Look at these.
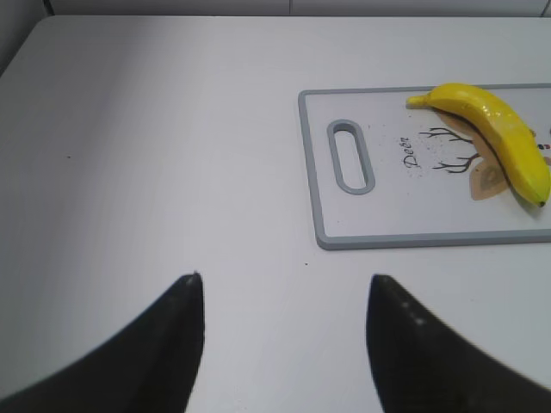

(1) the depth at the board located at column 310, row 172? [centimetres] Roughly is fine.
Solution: 44
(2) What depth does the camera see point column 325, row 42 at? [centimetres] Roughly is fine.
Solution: 61
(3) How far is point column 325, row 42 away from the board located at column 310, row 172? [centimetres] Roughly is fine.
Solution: 26
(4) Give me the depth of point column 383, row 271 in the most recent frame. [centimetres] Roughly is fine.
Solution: 38
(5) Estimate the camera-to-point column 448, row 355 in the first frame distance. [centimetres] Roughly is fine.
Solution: 8
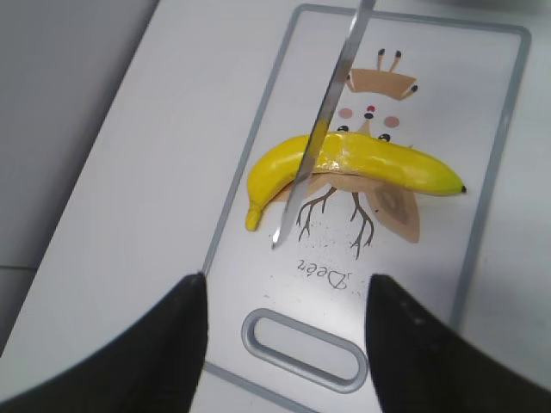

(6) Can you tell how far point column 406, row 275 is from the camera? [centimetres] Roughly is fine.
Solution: 35
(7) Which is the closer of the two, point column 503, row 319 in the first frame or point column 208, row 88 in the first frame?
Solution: point column 503, row 319 in the first frame
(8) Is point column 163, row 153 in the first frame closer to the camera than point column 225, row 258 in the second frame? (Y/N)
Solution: N.
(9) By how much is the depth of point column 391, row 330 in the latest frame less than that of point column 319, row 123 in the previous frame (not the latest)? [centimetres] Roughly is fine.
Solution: 40
